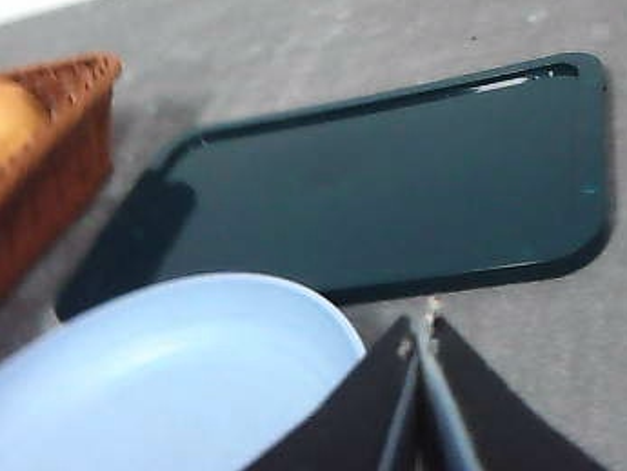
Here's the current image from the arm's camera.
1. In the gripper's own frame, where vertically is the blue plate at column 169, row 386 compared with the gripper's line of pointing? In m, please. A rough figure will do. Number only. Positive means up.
-0.13
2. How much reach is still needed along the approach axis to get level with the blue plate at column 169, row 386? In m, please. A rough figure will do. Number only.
0.17
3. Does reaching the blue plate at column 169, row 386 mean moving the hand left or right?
left
